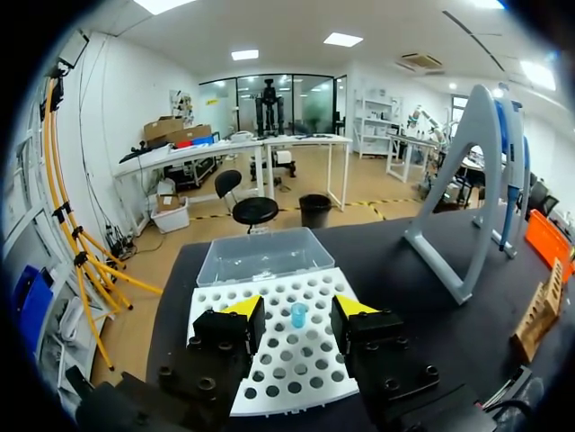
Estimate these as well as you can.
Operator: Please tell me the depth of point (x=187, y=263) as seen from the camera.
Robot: Approx. 25 centimetres
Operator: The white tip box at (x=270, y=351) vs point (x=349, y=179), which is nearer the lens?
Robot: The white tip box at (x=270, y=351)
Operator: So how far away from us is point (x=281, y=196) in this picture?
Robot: Approx. 229 centimetres
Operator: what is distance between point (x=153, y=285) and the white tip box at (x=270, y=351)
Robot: Approx. 148 centimetres
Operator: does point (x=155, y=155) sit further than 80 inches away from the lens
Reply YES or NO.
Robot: NO
